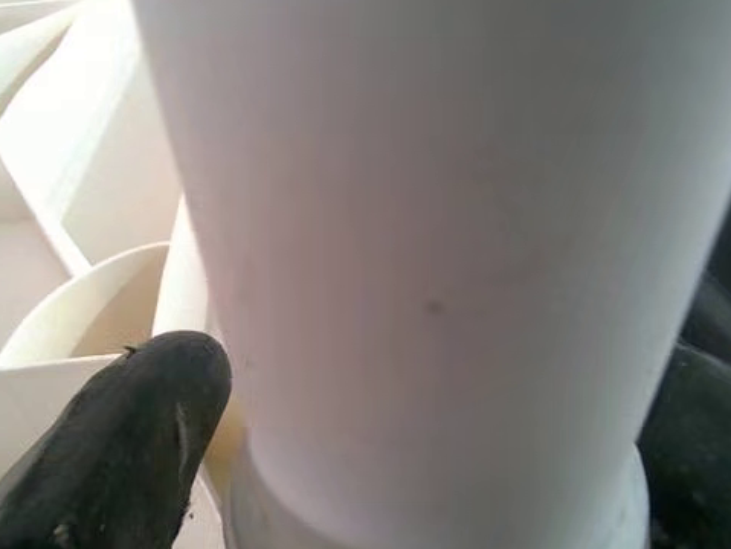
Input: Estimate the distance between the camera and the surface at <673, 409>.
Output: 7.0 cm
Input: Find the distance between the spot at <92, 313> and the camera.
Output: 14.8 cm
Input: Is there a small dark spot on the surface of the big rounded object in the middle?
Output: Yes, there is a small dark spot on it.
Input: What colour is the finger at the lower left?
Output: Black
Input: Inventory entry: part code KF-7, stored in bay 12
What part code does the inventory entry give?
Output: The part code is KF-7.
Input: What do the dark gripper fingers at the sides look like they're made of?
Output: They look like they're made of a rubbery material.
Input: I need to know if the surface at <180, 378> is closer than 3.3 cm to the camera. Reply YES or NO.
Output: NO
